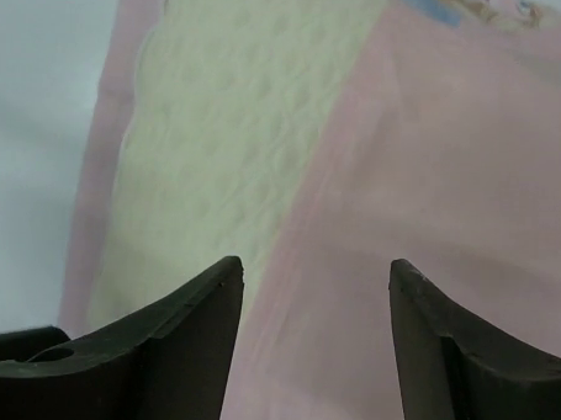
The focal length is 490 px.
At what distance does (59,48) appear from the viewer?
0.32 metres

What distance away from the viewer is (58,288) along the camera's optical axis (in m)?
0.33

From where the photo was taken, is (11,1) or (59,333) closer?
(59,333)

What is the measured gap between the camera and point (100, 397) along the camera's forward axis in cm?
6.4

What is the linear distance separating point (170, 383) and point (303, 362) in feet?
0.52

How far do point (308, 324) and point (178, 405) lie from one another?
0.15 m

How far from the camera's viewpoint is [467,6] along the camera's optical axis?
27.3 centimetres

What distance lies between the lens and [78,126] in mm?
319

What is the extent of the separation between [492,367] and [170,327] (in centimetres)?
5.7

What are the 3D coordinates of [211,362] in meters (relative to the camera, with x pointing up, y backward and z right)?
(-0.036, -0.116, -0.016)

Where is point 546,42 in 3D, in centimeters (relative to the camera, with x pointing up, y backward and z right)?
(9.8, -26.6, 15.4)

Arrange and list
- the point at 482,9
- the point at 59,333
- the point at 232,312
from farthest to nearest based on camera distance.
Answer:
the point at 482,9 > the point at 59,333 > the point at 232,312

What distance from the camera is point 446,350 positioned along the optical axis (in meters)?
0.08

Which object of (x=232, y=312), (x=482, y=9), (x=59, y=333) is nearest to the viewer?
(x=232, y=312)

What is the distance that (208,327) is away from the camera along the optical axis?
11.3cm

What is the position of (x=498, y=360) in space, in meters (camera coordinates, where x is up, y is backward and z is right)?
(-0.023, -0.071, 0.033)

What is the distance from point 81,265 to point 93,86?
115 mm

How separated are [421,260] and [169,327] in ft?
0.56

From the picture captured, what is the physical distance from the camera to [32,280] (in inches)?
13.06

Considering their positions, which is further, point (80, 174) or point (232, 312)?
point (80, 174)

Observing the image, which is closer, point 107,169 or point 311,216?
point 311,216

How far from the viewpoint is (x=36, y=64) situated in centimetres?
31.8

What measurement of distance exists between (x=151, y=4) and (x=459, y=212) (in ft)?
0.73
